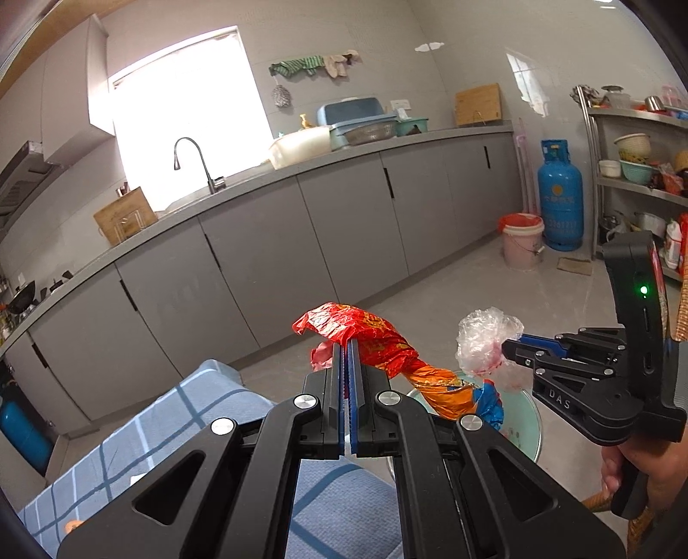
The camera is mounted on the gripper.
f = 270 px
Q: the depth at the point at (x=164, y=91) (inches)? Answer in JSON.
A: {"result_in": 40.7}
Q: the depth at the point at (x=546, y=213) (inches)? Answer in JSON.
A: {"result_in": 47.3}
Q: the depth at the point at (x=238, y=338) (inches)? Answer in JSON.
A: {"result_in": 43.8}
Q: the depth at the point at (x=406, y=211) (inches)? Answer in JSON.
A: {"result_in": 49.5}
Q: the depth at the point at (x=151, y=130) (inches)? Answer in JSON.
A: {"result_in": 42.8}
Q: the depth at the point at (x=177, y=155) (inches)? Answer in JSON.
A: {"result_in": 39.8}
Q: More than 41 inches between the camera and the point at (x=474, y=83)? Answer in JSON.
A: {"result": true}
